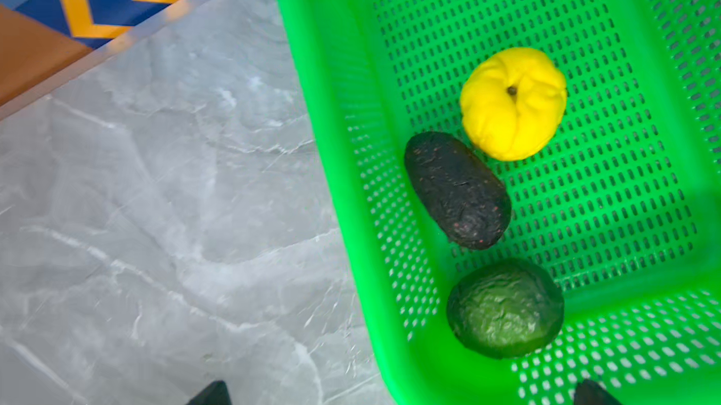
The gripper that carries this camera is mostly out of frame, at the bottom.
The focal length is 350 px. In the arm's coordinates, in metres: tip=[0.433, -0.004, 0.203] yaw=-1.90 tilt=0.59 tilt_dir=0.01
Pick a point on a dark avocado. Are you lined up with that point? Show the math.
Dark avocado: pixel (507, 299)
Going straight down, the gripper lands at: (447, 299)
Error right in the image: about 0.039 m
Error up in the image: about 0.003 m
Image right, in the arm's axes = (cos(yaw), sin(yaw)) = (cos(-1.90), sin(-1.90)) = (-0.323, -0.946)
Image up, in the arm's axes = (-sin(yaw), cos(yaw)) = (0.946, -0.323)
Move = error right * image right + error up * image up = 0.039 * (-0.323, -0.946) + 0.003 * (0.946, -0.323) = (-0.010, -0.038) m
Target = tip + move = (0.433, -0.004) + (-0.010, -0.038) = (0.423, -0.042) m
Distance to move = sqrt((-0.010)^2 + (-0.038)^2) = 0.039 m
Lined up (within 0.02 m)? 0.039 >= 0.02, so no
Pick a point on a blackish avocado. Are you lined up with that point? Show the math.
Blackish avocado: pixel (459, 189)
Going straight down, the gripper lands at: (447, 299)
Error right in the image: about 0.012 m
Error up in the image: about 0.067 m
Image right, in the arm's axes = (cos(yaw), sin(yaw)) = (cos(-1.90), sin(-1.90)) = (-0.323, -0.946)
Image up, in the arm's axes = (-sin(yaw), cos(yaw)) = (0.946, -0.323)
Move = error right * image right + error up * image up = 0.012 * (-0.323, -0.946) + 0.067 * (0.946, -0.323) = (0.060, -0.033) m
Target = tip + move = (0.433, -0.004) + (0.060, -0.033) = (0.493, -0.037) m
Distance to move = sqrt(0.060^2 + (-0.033)^2) = 0.068 m
Lined up (within 0.02 m)? 0.068 >= 0.02, so no
